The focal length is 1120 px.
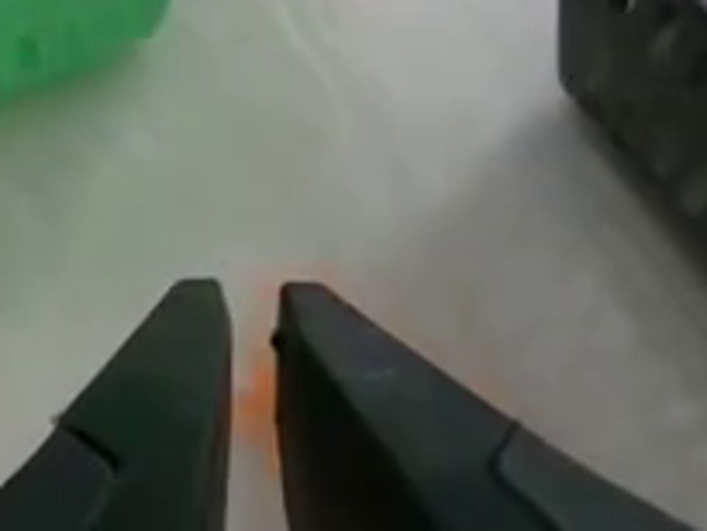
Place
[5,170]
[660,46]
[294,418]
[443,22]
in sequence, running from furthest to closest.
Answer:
[443,22], [5,170], [660,46], [294,418]

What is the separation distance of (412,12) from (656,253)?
0.053 meters

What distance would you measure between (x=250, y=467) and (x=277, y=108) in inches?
2.20

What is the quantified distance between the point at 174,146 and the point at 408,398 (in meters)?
0.095

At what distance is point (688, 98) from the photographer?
0.470 ft

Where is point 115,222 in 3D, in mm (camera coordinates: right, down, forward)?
(-35, -6, 162)

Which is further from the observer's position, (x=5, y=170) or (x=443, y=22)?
(x=443, y=22)

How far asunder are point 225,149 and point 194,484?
0.347 feet

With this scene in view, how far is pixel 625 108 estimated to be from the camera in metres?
0.157

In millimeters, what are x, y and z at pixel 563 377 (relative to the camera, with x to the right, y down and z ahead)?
(28, 15, 161)

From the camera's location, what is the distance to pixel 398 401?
0.082 metres

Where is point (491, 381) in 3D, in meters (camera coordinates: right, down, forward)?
(0.018, 0.015, 0.159)

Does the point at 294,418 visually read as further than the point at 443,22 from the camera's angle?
No

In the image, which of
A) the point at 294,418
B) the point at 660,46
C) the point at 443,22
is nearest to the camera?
the point at 294,418

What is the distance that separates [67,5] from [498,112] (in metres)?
0.069

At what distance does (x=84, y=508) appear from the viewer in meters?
0.064

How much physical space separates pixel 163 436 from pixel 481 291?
96mm

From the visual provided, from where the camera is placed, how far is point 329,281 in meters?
0.162

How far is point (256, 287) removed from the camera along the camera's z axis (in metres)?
0.160

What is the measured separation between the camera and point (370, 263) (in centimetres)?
16.4

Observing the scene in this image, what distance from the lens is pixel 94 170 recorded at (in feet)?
0.541

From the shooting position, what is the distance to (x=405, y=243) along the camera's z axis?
166 mm
